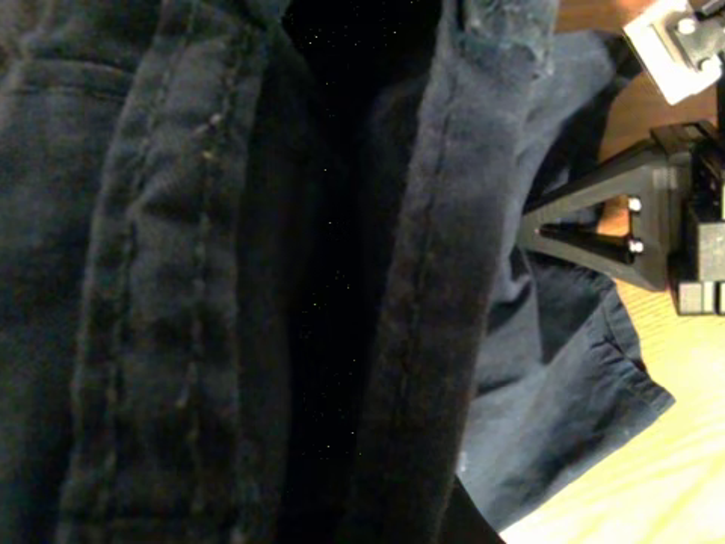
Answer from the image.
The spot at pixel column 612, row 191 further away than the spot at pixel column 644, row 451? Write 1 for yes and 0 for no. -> 0
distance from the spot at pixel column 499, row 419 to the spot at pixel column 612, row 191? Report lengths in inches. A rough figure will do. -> 5
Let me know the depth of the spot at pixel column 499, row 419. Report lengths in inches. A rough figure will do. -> 10
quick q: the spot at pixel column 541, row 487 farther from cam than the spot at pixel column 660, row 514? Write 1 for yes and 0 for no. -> 0
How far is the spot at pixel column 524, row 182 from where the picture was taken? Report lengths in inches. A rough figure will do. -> 10
